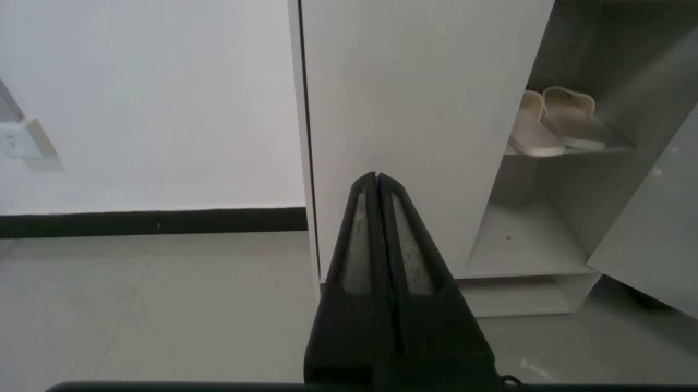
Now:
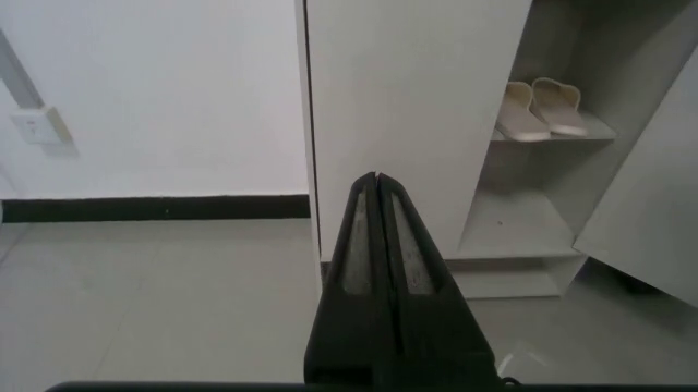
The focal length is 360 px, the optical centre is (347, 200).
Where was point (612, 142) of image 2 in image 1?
[629, 154]
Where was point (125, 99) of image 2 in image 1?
[111, 110]
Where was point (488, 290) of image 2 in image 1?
[496, 308]
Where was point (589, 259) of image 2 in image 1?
[603, 277]
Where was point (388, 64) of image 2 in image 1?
[393, 78]
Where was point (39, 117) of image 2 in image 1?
[19, 130]
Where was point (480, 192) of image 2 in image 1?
[491, 204]
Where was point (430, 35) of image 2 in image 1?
[439, 45]
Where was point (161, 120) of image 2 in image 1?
[150, 132]
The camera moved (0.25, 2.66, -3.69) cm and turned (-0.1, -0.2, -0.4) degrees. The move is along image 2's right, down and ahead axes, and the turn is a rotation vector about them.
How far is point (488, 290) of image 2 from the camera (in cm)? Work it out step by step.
Match in image 1: (496, 308)
Lens distortion: small
Without the rotation = (496, 308) rotated by (0.1, 0.2, 0.4) degrees = (497, 309)
Shift in y = 309 - 290 = 19 px
Pixels from centre = 309 - 200 = 109 px
Depth = (focal length * move down - pixels from centre * move ahead) / shift = (360 * 2.66 - 109 * (-3.69)) / 19 = (957.6 - (-402.21)) / 19 = 1359.81 / 19 = 71.6 cm
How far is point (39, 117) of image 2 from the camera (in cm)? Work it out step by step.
Match in image 1: (19, 130)
Lens distortion: small
Without the rotation = (19, 130) rotated by (0.1, 0.2, 0.4) degrees = (22, 127)
Shift in x = 22 - 39 = -17 px
Pixels from centre = 22 - 347 = -325 px
Depth = (focal length * move right - pixels from centre * move ahead) / shift = (360 * 0.25 - (-325) * (-3.69)) / (-17) = (90 - 1199.25) / (-17) = -1109.25 / (-17) = 65.2 cm
